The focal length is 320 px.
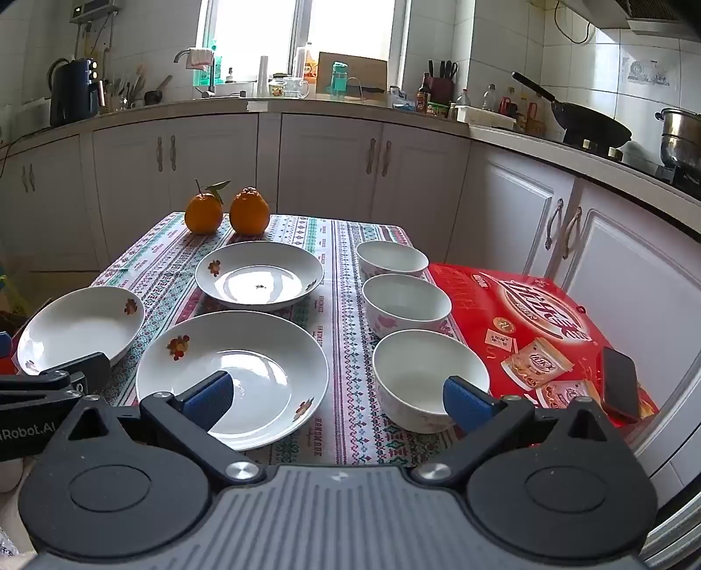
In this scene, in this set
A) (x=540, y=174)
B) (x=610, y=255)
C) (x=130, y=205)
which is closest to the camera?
(x=610, y=255)

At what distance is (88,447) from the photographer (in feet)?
0.168

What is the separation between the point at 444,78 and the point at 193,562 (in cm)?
179.6

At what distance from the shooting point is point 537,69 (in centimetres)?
111.3

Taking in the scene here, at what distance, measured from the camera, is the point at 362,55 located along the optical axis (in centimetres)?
137.2

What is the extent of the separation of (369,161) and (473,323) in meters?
0.907

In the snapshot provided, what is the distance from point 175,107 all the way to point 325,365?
3.835 ft

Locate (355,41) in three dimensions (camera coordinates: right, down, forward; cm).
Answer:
(8.6, -137.7, 132.6)

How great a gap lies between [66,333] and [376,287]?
1.357ft

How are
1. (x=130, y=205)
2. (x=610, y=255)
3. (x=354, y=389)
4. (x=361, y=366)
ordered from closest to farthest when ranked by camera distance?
(x=354, y=389), (x=361, y=366), (x=610, y=255), (x=130, y=205)

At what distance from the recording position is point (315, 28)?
1.266 m

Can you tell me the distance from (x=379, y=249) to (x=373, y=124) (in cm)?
80.9

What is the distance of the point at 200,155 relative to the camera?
107.8cm

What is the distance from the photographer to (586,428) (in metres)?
0.067

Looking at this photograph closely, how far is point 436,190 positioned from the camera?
1240 mm

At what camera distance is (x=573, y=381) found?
0.366 meters

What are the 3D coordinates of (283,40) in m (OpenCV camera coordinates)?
(-0.292, -1.371, 1.294)

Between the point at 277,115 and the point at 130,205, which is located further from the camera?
the point at 130,205

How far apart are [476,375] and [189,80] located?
1.784m

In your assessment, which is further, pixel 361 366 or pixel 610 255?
pixel 610 255

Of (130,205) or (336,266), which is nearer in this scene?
(336,266)

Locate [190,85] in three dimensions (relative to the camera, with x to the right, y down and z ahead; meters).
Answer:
(-0.758, -1.104, 1.272)

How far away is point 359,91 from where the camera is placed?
4.372 feet
